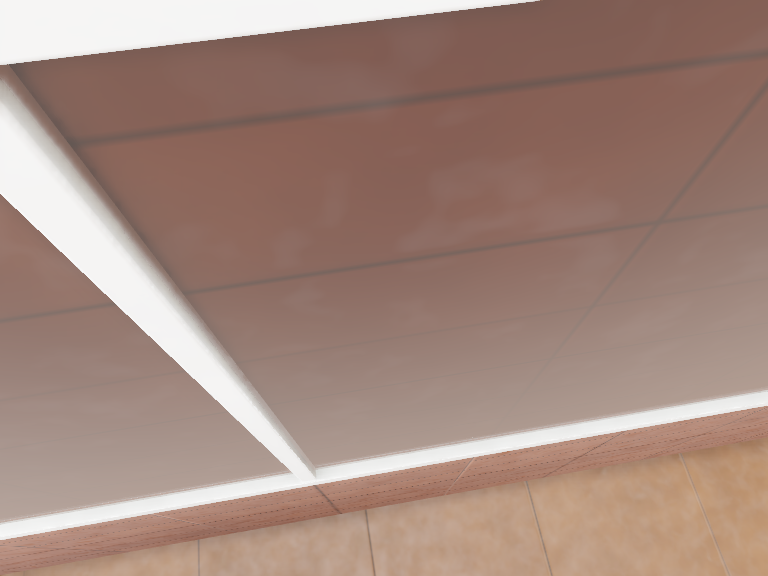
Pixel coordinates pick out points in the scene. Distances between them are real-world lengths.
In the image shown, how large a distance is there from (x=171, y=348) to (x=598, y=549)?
158.0cm

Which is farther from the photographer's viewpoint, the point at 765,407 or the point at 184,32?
the point at 765,407

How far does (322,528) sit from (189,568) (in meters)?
0.379

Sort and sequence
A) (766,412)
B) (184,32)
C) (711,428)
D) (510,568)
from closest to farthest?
(184,32), (766,412), (711,428), (510,568)

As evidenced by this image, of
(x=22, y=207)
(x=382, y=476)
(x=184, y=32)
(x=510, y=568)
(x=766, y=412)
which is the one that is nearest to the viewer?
(x=184, y=32)

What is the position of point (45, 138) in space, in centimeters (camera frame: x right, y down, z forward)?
(-11.1, -4.9, 18.1)

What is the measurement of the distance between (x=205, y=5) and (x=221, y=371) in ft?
0.900

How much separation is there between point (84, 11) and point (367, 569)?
5.340ft

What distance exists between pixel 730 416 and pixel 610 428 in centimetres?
41.8

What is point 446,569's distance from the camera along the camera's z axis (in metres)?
1.523

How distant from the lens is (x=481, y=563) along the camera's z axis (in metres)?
1.529

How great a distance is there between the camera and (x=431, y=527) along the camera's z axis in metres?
1.572

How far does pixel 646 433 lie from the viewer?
1.138 m

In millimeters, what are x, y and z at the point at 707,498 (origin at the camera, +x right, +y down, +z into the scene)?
(942, 613, 1601)

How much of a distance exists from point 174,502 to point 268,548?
0.821 m

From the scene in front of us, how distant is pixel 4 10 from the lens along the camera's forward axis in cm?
13.4

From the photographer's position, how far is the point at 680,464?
1.644 metres

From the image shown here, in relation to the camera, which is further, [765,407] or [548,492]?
[548,492]

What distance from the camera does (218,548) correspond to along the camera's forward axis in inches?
61.09

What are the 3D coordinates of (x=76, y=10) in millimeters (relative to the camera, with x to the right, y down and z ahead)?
(-77, -69, 137)

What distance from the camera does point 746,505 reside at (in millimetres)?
1591

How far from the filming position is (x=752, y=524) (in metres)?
1.568
